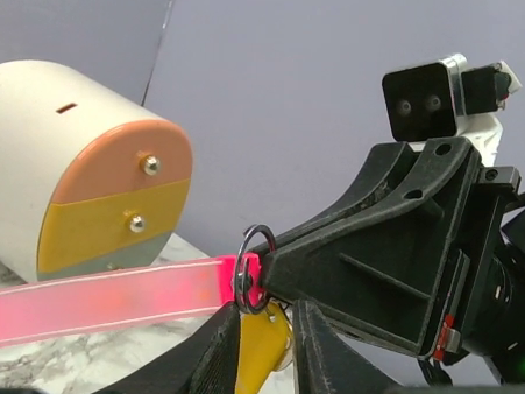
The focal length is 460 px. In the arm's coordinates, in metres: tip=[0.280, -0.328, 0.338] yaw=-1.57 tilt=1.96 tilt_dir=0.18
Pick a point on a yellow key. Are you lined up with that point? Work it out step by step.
Yellow key: pixel (264, 330)
Where the gripper would land if lowered vertically: (262, 318)
Error right in the image ≈ 0.005 m
Error up in the image ≈ 0.008 m (as if seen from straight overhead; perspective puts the point's pixel below the landing spot)
Image right, in the arm's axes = (cos(yaw), sin(yaw)) = (cos(-1.57), sin(-1.57)) = (0.001, -1.000)
Image up, in the arm's axes = (-sin(yaw), cos(yaw)) = (1.000, 0.001)
Move = error right × image right + error up × image up = 0.005 × (0.001, -1.000) + 0.008 × (1.000, 0.001) = (0.008, -0.005) m
New position = tip + move = (0.280, -0.328) + (0.008, -0.005) = (0.288, -0.333) m
Distance to move = √(0.008² + (-0.005)²) = 0.009 m
Lined up (within 0.02 m)? 0.009 < 0.02, so yes
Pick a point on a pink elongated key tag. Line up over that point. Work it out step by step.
Pink elongated key tag: pixel (186, 289)
Where the gripper would land if lowered vertically: (262, 318)
Error right in the image ≈ -0.026 m
Error up in the image ≈ 0.000 m
Image right, in the arm's axes = (cos(yaw), sin(yaw)) = (cos(-1.57), sin(-1.57)) = (0.001, -1.000)
Image up, in the arm's axes = (-sin(yaw), cos(yaw)) = (1.000, 0.001)
Move = error right × image right + error up × image up = -0.026 × (0.001, -1.000) + 0.000 × (1.000, 0.001) = (0.000, 0.026) m
New position = tip + move = (0.280, -0.328) + (0.000, 0.026) = (0.280, -0.302) m
Distance to move = √(0.000² + 0.026²) = 0.026 m
Lined up to begin with (within 0.02 m)? 0.026 ≥ 0.02, so no
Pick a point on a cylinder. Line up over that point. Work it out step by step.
Cylinder: pixel (57, 173)
Where the gripper would land if lowered vertically: (262, 318)
Error right in the image ≈ -0.173 m
Error up in the image ≈ 0.287 m
Image right, in the arm's axes = (cos(yaw), sin(yaw)) = (cos(-1.57), sin(-1.57)) = (0.001, -1.000)
Image up, in the arm's axes = (-sin(yaw), cos(yaw)) = (1.000, 0.001)
Move = error right × image right + error up × image up = -0.173 × (0.001, -1.000) + 0.287 × (1.000, 0.001) = (0.287, 0.173) m
New position = tip + move = (0.280, -0.328) + (0.287, 0.173) = (0.567, -0.155) m
Distance to move = √(0.287² + 0.173²) = 0.335 m
Lined up to begin with (within 0.02 m)? 0.335 ≥ 0.02, so no
